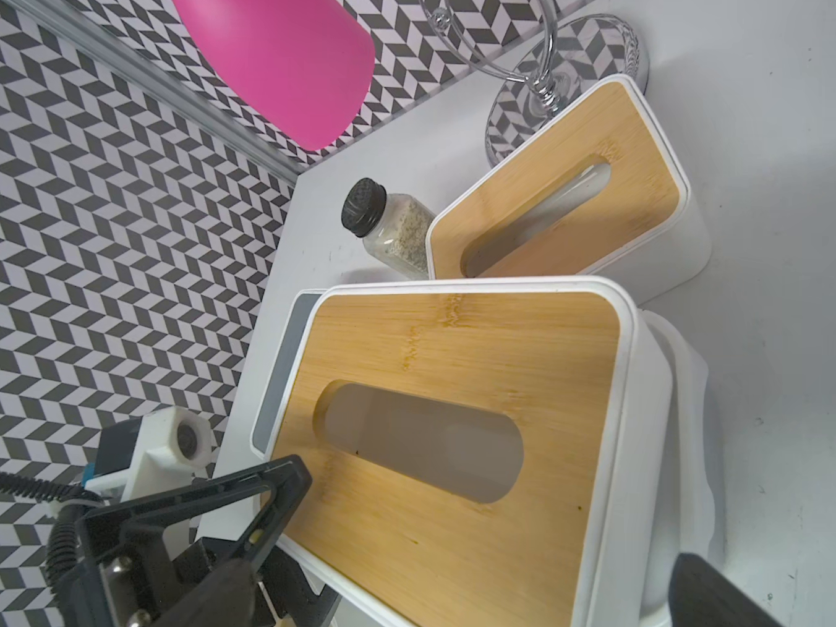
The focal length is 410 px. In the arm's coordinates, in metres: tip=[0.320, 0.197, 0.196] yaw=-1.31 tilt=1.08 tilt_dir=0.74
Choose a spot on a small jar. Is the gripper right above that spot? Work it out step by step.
Small jar: pixel (383, 217)
Where the gripper would land: (537, 577)
Error right in the picture ≈ -0.133 m
Error up in the picture ≈ 0.231 m
Picture right, in the arm's axes = (cos(yaw), sin(yaw)) = (cos(-1.31), sin(-1.31)) = (0.258, -0.966)
Picture up, in the arm's axes = (-sin(yaw), cos(yaw)) = (0.966, 0.258)
Move = error right × picture right + error up × picture up = -0.133 × (0.258, -0.966) + 0.231 × (0.966, 0.258) = (0.189, 0.188) m
Goal = tip + move = (0.320, 0.197) + (0.189, 0.188) = (0.509, 0.385) m
Distance to move = √(0.189² + 0.188²) = 0.267 m
Lined up (within 0.02 m)? 0.267 ≥ 0.02, so no
